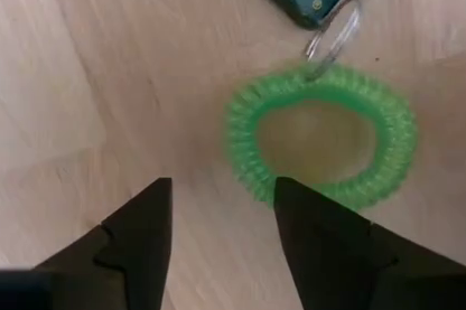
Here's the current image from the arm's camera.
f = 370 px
| fingertips to the green loop clip at 320,134 | right 3 centimeters, up 2 centimeters, forward 1 centimeter |
